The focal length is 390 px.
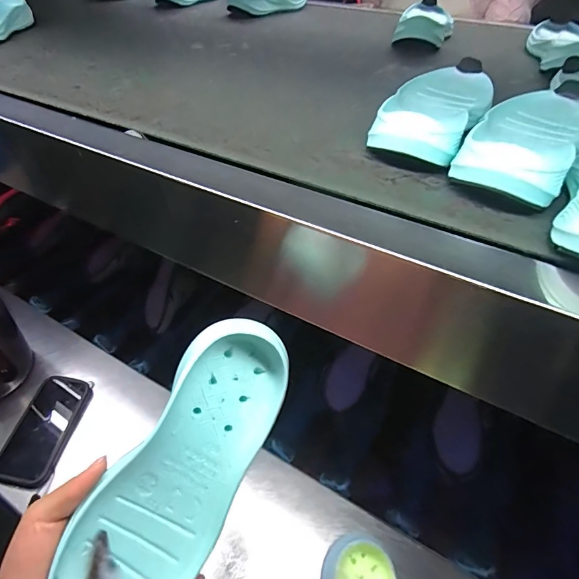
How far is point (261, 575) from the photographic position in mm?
667

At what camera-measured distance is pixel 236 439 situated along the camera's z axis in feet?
0.89

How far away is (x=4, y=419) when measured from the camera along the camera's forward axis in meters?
0.55

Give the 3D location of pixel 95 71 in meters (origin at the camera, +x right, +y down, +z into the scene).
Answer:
(-0.262, -0.293, 0.472)

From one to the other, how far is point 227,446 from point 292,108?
0.34m

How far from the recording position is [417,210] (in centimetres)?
29.4

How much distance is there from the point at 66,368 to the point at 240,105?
0.52 metres

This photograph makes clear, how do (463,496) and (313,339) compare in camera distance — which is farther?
(313,339)

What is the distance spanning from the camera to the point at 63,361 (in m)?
0.63

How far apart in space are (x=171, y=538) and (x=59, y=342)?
53.1 centimetres

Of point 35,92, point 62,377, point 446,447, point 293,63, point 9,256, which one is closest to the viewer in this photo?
point 35,92

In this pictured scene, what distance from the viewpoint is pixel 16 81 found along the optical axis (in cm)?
43.2

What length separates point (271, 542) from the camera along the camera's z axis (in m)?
0.69

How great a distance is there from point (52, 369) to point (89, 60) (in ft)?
1.61

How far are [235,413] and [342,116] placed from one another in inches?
12.08

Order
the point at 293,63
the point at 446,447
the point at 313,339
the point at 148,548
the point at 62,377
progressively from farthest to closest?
the point at 313,339
the point at 446,447
the point at 62,377
the point at 293,63
the point at 148,548

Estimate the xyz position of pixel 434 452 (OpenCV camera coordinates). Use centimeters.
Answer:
(22.0, 25.7, 67.0)

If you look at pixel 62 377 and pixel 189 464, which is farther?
pixel 62 377

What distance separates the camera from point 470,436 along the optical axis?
65.8 centimetres

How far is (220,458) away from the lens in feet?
0.87

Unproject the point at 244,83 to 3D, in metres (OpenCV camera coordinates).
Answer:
(-0.058, -0.249, 0.451)

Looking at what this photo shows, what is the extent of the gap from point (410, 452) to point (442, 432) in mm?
60

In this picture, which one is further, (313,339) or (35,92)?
(313,339)
